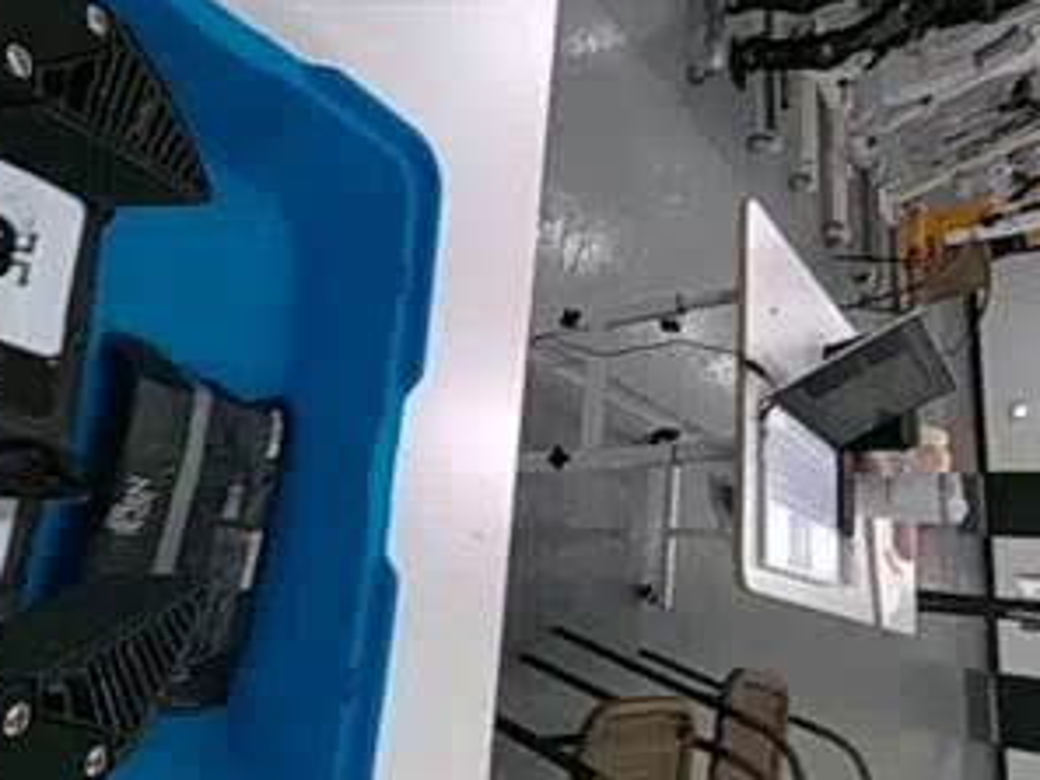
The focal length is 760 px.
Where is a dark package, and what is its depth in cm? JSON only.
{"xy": [190, 442], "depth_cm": 30.6}
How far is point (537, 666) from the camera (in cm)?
172.6
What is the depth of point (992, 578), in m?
7.975
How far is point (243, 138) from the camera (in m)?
0.342
